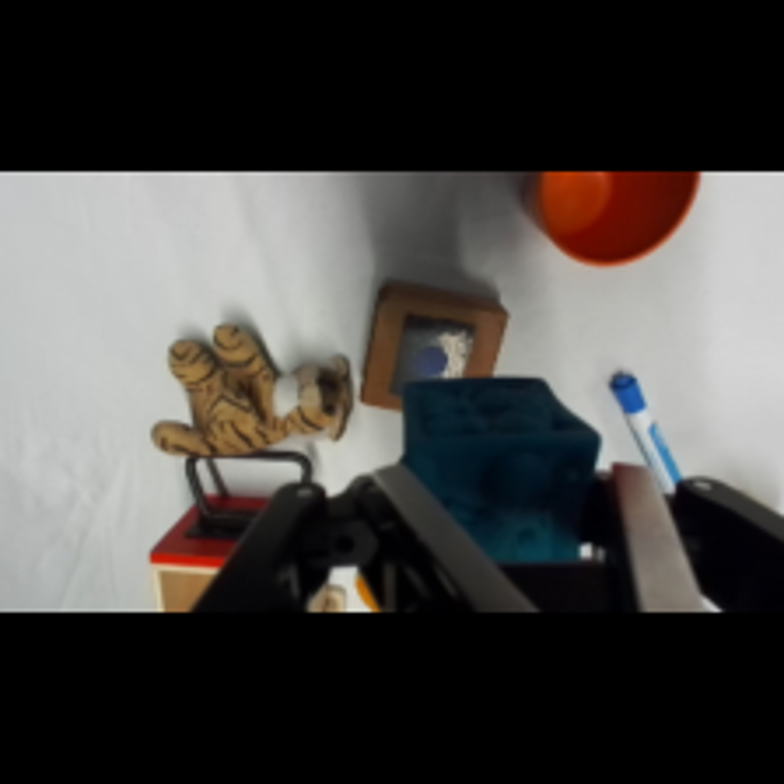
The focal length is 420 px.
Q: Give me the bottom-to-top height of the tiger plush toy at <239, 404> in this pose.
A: I'd say 7.3 centimeters.
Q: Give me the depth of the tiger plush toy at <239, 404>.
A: It's about 28.6 centimeters away.
